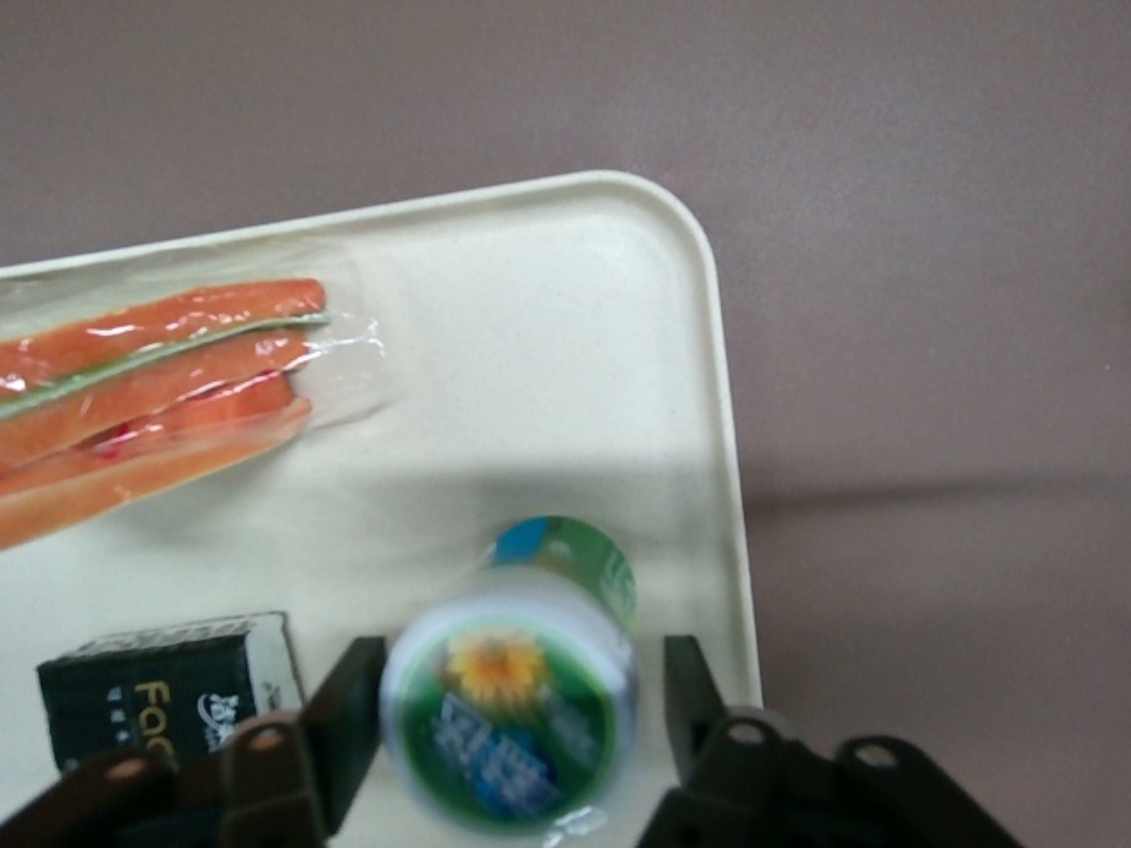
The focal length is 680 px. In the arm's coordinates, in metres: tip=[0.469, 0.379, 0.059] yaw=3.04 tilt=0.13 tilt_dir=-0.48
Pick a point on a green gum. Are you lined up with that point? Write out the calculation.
Green gum: at (509, 725)
Spot straight below the gripper: (530, 658)
Error right in the picture ≈ 0.000 m
Error up in the picture ≈ -0.006 m
Picture right, in the arm's axes = (cos(yaw), sin(yaw)) = (cos(3.04), sin(3.04)) = (-0.995, 0.101)
Picture up, in the arm's axes = (-sin(yaw), cos(yaw)) = (-0.101, -0.995)
Move = error right × picture right + error up × picture up = 0.000 × (-0.995, 0.101) + (-0.006) × (-0.101, -0.995) = (0.001, 0.006) m
Target = tip + move = (0.469, 0.379) + (0.001, 0.006) = (0.470, 0.385) m
Distance to move = √(0.001² + 0.006²) = 0.006 m
Lined up (within 0.02 m)? 0.006 < 0.02, so yes
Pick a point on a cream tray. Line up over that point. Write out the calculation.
Cream tray: at (532, 338)
Spot straight below the gripper: (530, 658)
Error right in the picture ≈ -0.010 m
Error up in the picture ≈ 0.075 m
Picture right, in the arm's axes = (cos(yaw), sin(yaw)) = (cos(3.04), sin(3.04)) = (-0.995, 0.101)
Picture up, in the arm's axes = (-sin(yaw), cos(yaw)) = (-0.101, -0.995)
Move = error right × picture right + error up × picture up = -0.010 × (-0.995, 0.101) + 0.075 × (-0.101, -0.995) = (0.002, -0.076) m
Target = tip + move = (0.469, 0.379) + (0.002, -0.076) = (0.471, 0.303) m
Distance to move = √(0.002² + (-0.076)²) = 0.076 m
Lined up before moving (within 0.02 m)? 0.076 ≥ 0.02, so no
